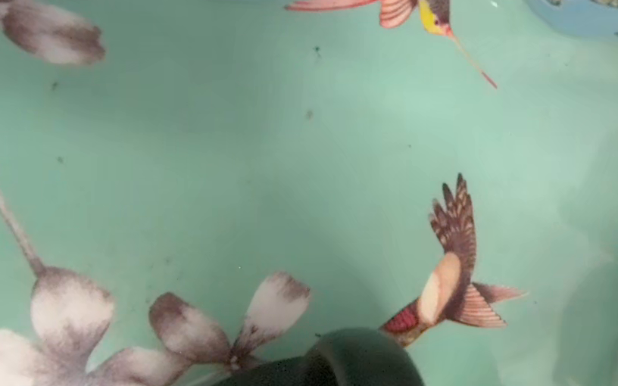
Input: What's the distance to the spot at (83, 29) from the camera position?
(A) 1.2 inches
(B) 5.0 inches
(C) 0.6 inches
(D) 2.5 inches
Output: B
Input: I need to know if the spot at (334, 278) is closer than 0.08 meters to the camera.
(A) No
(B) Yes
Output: A
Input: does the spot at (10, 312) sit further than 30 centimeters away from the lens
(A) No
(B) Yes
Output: A
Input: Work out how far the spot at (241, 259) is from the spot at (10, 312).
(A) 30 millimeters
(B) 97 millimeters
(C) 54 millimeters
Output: C
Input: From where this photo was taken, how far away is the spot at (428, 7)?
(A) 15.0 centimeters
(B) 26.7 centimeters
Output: A
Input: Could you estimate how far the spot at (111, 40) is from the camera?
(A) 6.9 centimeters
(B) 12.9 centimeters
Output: B
